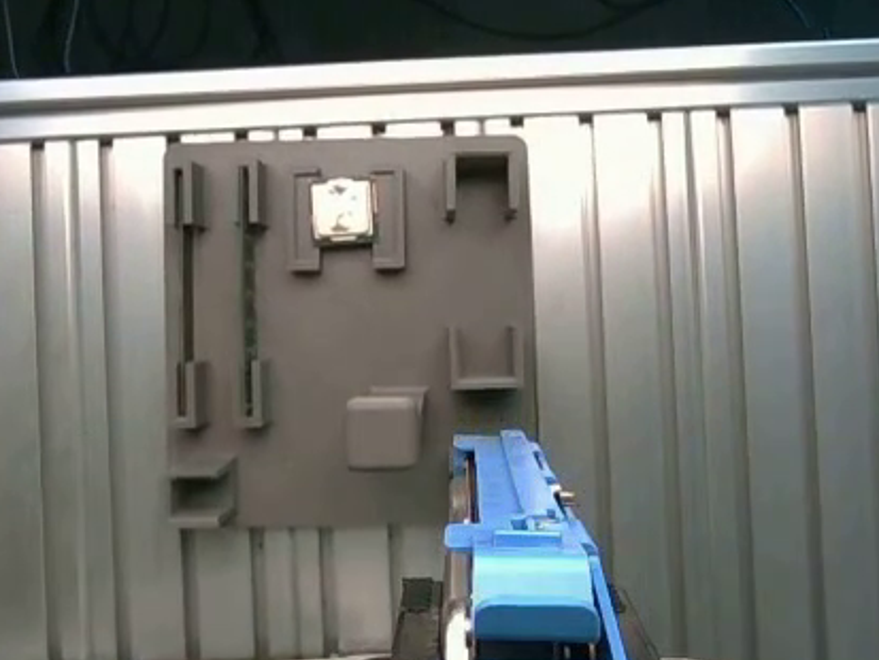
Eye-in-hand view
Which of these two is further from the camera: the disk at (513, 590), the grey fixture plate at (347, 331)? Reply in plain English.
Measured from the camera, the farther of the disk at (513, 590) and the grey fixture plate at (347, 331) is the grey fixture plate.
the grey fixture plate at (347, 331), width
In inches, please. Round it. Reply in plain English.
Edge to edge, the grey fixture plate at (347, 331) spans 8 in.
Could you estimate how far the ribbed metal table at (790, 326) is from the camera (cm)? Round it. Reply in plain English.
In this image, the depth of the ribbed metal table at (790, 326) is roughly 48 cm.
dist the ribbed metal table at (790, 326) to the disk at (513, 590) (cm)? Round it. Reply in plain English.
In the real scene, the ribbed metal table at (790, 326) and the disk at (513, 590) are separated by 41 cm, point to point.
